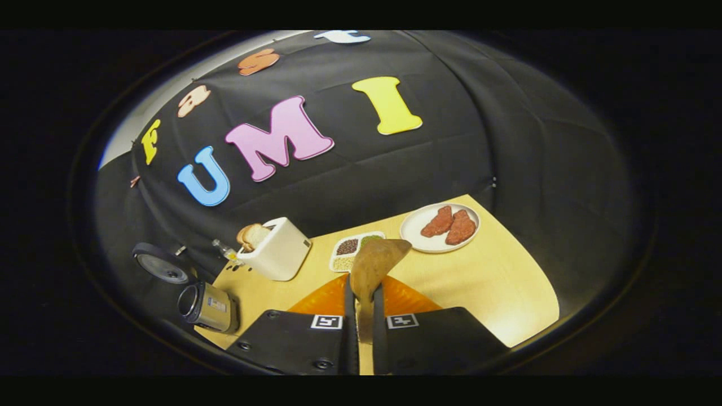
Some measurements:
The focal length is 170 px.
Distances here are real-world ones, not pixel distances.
Question: How far are pixel [395, 307] and pixel [254, 203] from each other?
Answer: 71.4 centimeters

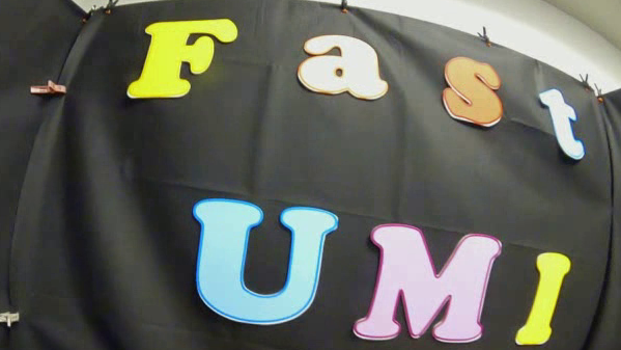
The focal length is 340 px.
Question: How far are pixel [123, 173] and pixel [286, 54] from each other?
Answer: 57.3 centimeters

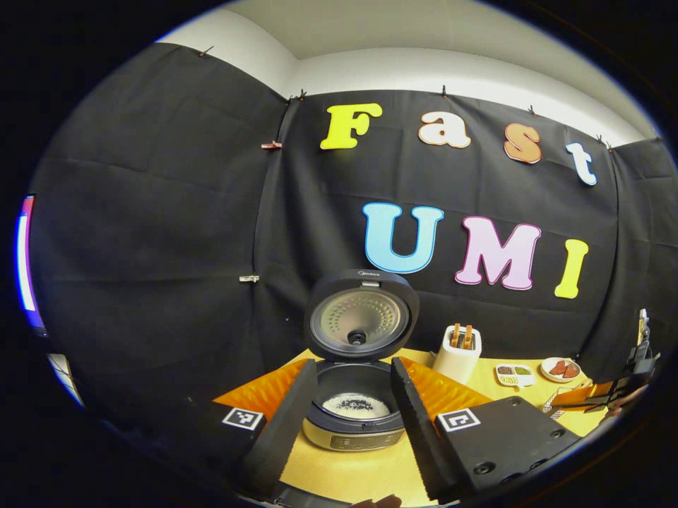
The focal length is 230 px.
Question: How far are the toaster @ [458, 353] and the rice cooker @ [354, 422] from each other?
Answer: 40.7 centimeters

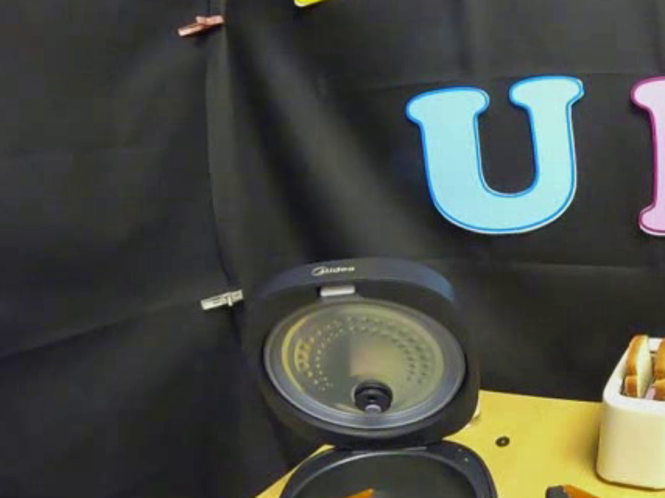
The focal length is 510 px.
Question: How far are pixel [201, 209] and the white toaster @ [651, 413] from each other?
Answer: 101.3 centimeters

